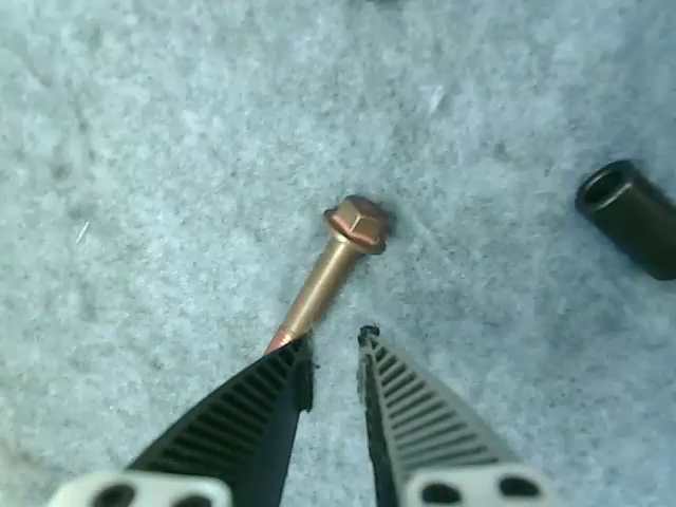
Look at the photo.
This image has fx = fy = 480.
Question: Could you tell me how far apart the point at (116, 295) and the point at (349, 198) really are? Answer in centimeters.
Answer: 8.7 cm.

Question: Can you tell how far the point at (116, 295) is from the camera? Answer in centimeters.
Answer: 16.3 cm.

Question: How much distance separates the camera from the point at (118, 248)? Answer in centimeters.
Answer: 15.6 cm.

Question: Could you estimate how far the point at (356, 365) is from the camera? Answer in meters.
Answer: 0.169 m.

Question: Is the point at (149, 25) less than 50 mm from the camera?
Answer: No.

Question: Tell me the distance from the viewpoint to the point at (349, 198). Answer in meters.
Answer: 0.141 m.

